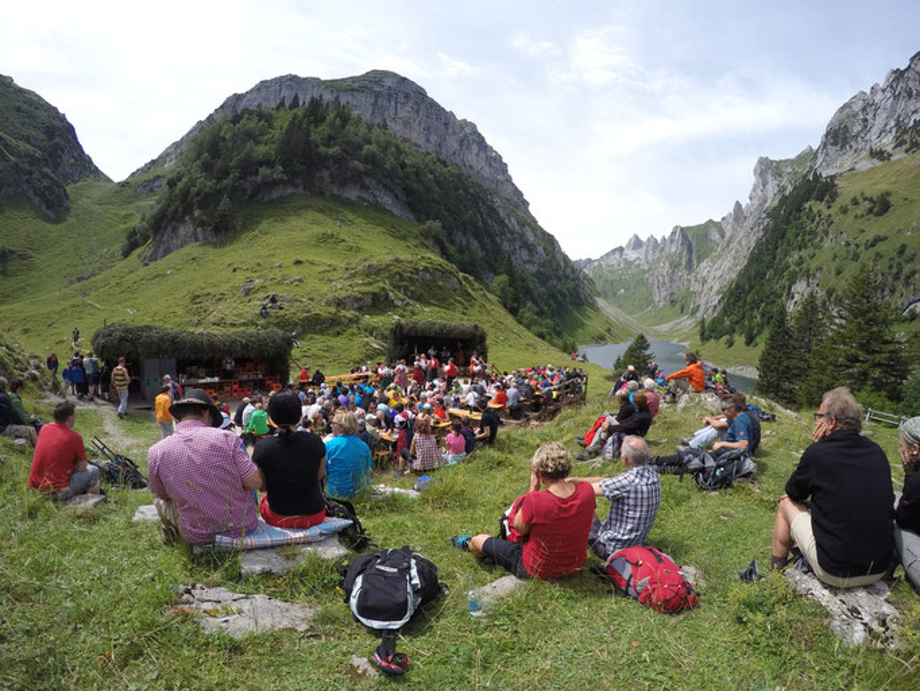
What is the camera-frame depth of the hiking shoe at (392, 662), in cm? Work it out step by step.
Edges: (372, 661), (409, 662)
Physical size across the line of sight ≈ 26.1 cm
Size in pixels = √((409 - 372)² + (662 - 661)²) = 37 px
Focal length ≈ 460 px
Distance from the camera = focal length · physical size / size in pixels = 460 · 26.1 / 37 = 324.5 cm
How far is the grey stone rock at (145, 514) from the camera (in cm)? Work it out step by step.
Edges: (132, 517), (159, 517)
Physical size across the line of sight ≈ 32.8 cm
Size in pixels = 159 - 132 = 27 px
Distance from the camera = focal length · physical size / size in pixels = 460 · 32.8 / 27 = 558.8 cm
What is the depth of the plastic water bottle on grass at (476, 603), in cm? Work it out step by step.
Edges: (472, 589), (477, 617)
Physical size across the line of sight ≈ 25.3 cm
Size in pixels = √((477 - 472)² + (617 - 589)²) = 28 px
Distance from the camera = focal length · physical size / size in pixels = 460 · 25.3 / 28 = 415.6 cm
